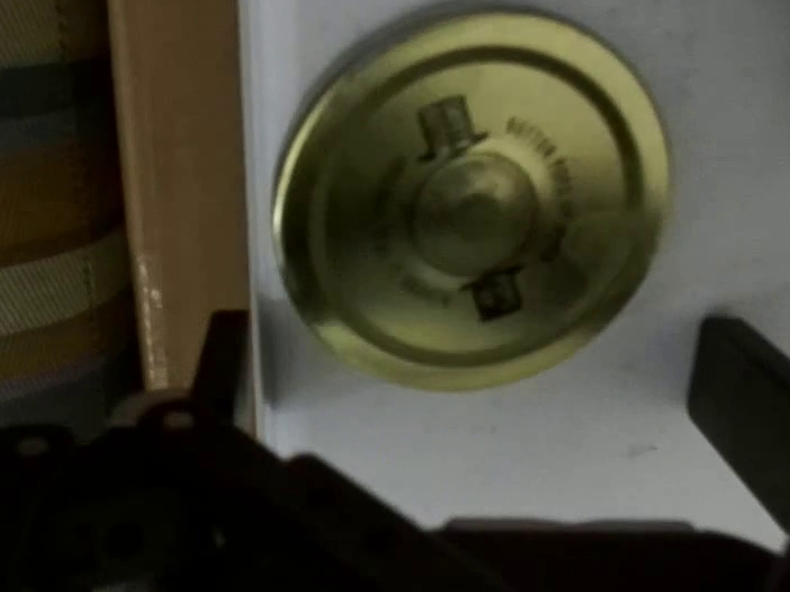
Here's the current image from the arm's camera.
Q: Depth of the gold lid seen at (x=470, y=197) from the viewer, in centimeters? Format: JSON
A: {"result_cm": 13.5}
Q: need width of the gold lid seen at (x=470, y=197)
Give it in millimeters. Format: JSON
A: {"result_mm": 67}
